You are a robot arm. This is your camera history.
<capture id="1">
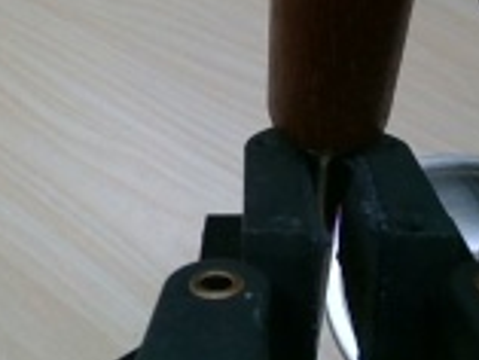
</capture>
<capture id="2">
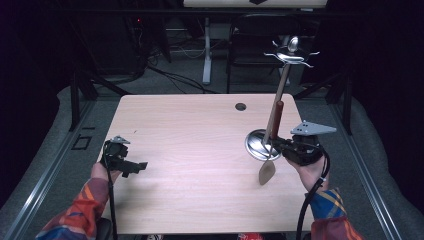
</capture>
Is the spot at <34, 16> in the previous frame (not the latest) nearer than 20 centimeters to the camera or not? No
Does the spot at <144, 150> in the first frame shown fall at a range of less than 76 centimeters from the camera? Yes
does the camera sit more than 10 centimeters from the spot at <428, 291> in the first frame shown No
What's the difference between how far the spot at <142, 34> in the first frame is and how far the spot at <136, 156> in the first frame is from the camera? Roughly 5 centimeters farther from the camera.
